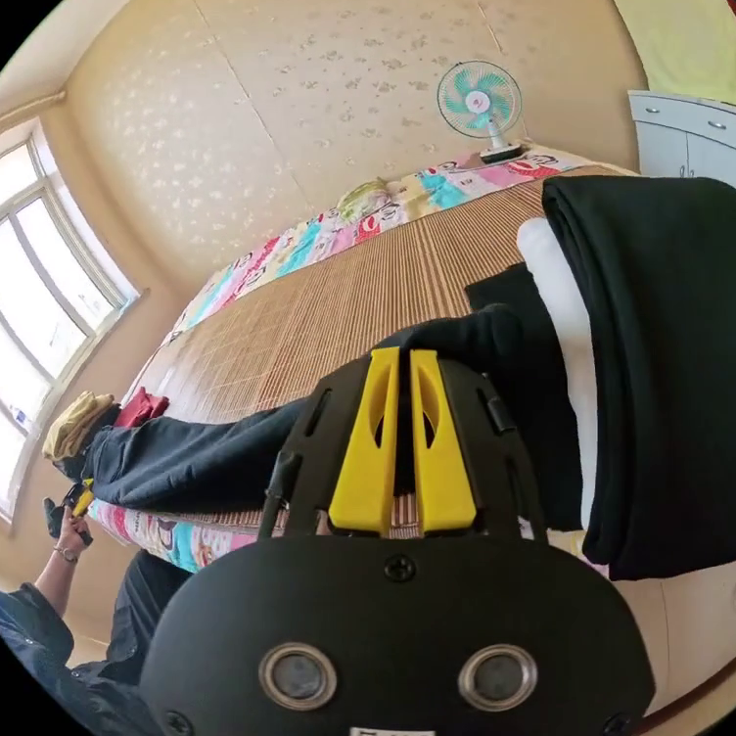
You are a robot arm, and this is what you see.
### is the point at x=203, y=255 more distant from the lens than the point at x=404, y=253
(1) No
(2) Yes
(2)

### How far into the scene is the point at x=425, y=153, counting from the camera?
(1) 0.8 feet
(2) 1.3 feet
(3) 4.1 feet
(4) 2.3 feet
(3)

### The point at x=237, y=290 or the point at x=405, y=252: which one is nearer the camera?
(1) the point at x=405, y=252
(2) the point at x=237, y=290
(1)

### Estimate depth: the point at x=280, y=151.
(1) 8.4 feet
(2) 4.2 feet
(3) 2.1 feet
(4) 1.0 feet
(2)

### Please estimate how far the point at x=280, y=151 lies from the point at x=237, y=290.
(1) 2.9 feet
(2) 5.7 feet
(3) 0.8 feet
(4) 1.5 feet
(1)

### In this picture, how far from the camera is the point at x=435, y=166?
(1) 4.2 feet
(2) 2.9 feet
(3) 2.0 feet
(1)

